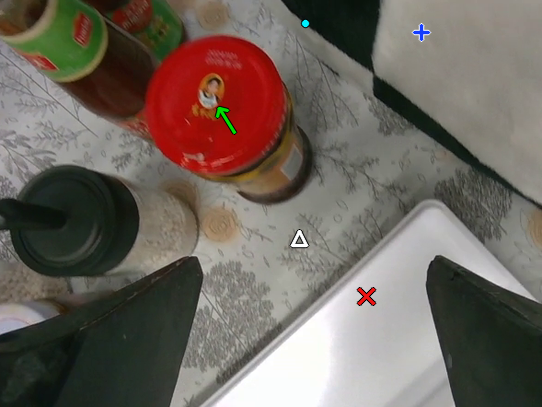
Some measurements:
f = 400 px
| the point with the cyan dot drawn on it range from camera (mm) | 253 |
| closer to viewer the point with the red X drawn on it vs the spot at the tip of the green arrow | spot at the tip of the green arrow |
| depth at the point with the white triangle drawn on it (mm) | 304 |
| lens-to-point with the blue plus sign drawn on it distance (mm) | 175 |
